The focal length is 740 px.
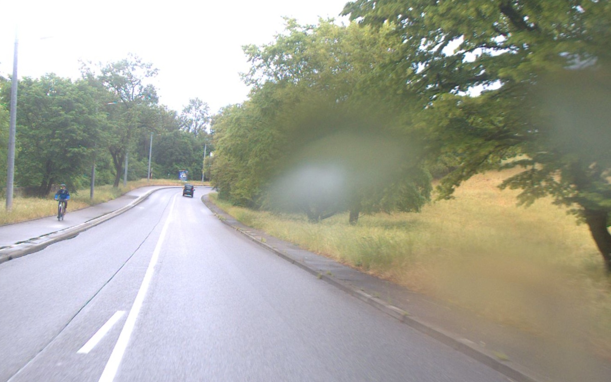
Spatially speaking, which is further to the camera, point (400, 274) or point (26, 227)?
point (26, 227)

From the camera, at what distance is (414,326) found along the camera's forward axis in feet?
32.4

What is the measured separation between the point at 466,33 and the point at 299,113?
103ft

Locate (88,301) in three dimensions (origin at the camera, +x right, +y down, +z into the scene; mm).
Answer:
(-3446, 1675, 11594)

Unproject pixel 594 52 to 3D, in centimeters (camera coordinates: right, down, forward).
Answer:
(503, -230, 1329)

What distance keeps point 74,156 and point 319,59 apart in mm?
23831

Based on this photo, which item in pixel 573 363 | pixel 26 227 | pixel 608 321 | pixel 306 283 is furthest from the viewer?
pixel 26 227

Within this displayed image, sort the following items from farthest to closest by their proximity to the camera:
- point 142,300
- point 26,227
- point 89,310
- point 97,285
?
point 26,227
point 97,285
point 142,300
point 89,310

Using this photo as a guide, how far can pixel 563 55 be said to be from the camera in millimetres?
13940

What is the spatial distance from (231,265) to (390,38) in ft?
22.2

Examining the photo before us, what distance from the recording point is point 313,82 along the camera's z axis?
46.6 meters

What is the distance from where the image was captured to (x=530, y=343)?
8477mm

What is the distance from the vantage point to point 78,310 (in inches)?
415

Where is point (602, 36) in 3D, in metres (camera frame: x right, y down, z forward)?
(5.42, -2.69, 13.94)

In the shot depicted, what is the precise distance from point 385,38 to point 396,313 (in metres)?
9.60

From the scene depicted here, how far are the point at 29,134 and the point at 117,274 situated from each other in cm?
4605

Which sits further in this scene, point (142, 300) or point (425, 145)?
point (425, 145)

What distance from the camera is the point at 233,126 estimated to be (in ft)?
156

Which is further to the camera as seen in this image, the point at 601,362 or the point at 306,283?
the point at 306,283

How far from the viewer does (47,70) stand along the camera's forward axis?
63257 millimetres

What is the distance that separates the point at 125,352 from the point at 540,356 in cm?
428

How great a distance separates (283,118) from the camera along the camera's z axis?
152 feet

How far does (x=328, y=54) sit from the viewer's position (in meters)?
44.1
